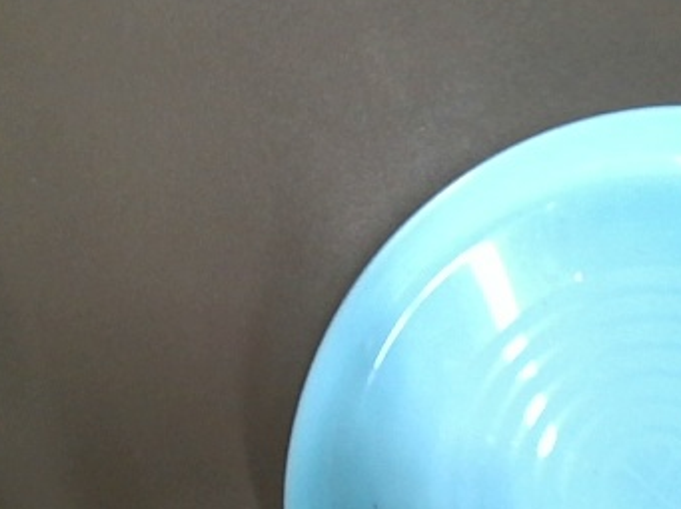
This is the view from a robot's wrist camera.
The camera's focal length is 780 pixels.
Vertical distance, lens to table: 194mm.
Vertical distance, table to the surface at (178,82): 0mm.
